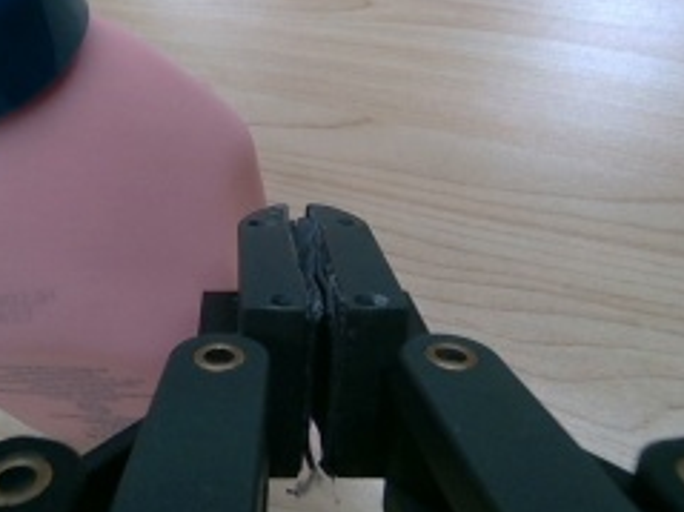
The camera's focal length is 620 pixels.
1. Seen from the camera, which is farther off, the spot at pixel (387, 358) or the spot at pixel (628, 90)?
The spot at pixel (628, 90)
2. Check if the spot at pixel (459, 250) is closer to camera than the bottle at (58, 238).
Nope
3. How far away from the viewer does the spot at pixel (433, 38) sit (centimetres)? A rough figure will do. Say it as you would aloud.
Twenty-four centimetres
